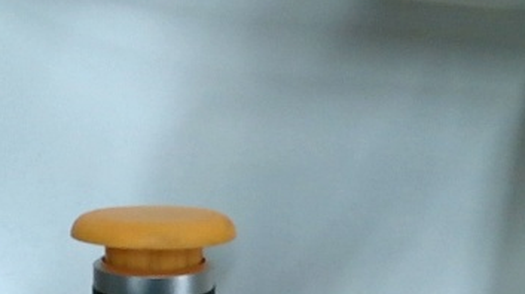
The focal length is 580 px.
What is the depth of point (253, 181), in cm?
23.0
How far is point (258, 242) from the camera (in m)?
0.23
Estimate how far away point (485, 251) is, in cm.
22.8
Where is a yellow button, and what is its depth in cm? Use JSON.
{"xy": [147, 239], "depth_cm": 14.1}
